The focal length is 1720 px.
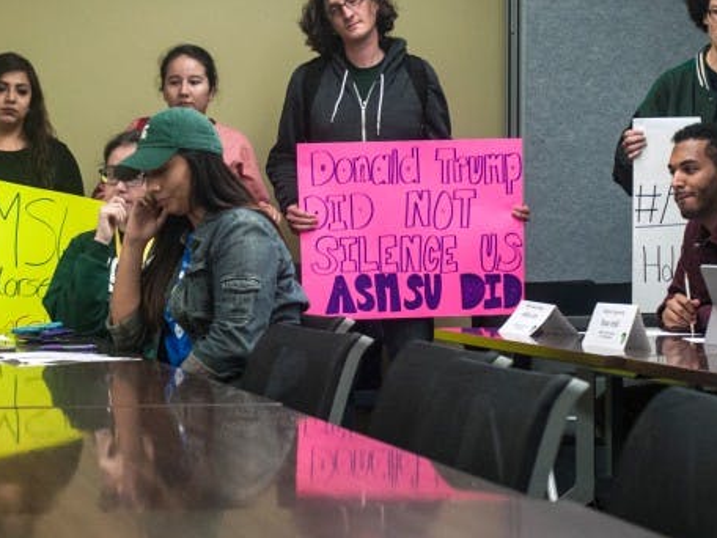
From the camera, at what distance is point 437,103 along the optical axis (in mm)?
6038

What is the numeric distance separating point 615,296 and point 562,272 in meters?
0.72

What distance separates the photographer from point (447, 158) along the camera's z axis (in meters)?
5.57

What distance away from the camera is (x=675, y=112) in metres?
6.03

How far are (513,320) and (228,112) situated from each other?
2669 millimetres

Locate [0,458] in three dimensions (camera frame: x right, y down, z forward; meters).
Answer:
(-0.43, 0.23, 2.08)

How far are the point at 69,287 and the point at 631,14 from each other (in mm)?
3116

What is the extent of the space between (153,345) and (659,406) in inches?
105

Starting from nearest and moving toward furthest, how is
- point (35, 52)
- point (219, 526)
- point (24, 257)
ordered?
1. point (219, 526)
2. point (24, 257)
3. point (35, 52)

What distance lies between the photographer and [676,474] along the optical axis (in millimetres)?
1854

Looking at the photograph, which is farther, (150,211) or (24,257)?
(24,257)

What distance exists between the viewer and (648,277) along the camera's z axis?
5846 mm

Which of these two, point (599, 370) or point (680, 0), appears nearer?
point (599, 370)

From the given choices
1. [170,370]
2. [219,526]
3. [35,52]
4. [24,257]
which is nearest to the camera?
[219,526]

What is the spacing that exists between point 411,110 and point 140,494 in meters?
4.29

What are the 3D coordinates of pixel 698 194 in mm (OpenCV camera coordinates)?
(974, -214, 4877)

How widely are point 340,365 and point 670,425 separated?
1.23 meters

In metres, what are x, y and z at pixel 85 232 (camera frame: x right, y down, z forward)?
(-0.84, -0.11, 5.35)

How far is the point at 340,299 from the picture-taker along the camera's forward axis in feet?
18.2

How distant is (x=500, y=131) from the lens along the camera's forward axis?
7.42 m

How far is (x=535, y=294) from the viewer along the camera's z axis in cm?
649

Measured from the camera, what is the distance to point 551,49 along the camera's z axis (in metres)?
7.19

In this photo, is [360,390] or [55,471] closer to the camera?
[55,471]
